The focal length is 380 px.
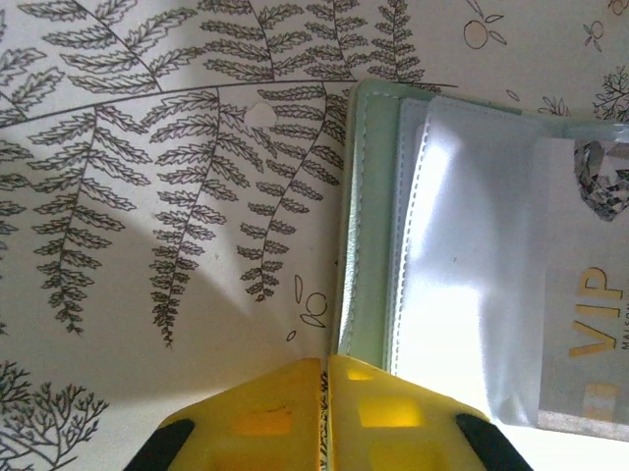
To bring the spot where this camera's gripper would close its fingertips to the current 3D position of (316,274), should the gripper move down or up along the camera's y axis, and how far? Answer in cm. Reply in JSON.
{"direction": "up", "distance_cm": 2.5}

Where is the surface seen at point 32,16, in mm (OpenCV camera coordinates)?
(-53, -41, 70)

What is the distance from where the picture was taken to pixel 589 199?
0.364ft

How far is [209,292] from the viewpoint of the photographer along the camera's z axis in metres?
0.086

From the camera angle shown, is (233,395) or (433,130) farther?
(433,130)

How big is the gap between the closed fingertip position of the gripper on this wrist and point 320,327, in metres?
0.012

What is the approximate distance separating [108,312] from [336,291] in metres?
0.052

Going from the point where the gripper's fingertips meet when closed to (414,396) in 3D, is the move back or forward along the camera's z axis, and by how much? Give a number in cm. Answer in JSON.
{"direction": "back", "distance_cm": 2.4}

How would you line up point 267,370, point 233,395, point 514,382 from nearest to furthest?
point 233,395, point 267,370, point 514,382

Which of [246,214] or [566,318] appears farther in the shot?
[566,318]

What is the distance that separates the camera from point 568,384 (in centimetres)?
11.0

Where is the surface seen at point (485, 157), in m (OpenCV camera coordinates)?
(0.046, -0.022, 0.104)

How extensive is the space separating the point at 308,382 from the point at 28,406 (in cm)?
5.6

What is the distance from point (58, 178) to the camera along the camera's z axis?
0.242 feet

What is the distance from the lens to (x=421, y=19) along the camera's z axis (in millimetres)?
100

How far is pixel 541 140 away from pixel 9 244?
5.31 inches

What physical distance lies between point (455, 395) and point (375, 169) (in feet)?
0.225

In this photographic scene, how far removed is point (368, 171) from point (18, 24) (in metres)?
0.075

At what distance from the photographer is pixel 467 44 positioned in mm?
107

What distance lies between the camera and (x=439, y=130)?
9.9 centimetres

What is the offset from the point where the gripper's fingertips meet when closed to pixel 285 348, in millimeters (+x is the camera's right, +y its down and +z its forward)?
(-10, -7, 0)

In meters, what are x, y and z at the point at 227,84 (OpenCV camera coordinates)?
(-0.020, -0.033, 0.084)

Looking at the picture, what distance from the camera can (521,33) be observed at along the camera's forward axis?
113mm

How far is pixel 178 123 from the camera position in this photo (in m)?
0.081

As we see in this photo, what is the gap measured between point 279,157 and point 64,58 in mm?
46

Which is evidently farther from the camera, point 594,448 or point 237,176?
point 594,448

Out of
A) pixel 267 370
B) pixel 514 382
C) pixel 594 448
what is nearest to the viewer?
pixel 267 370
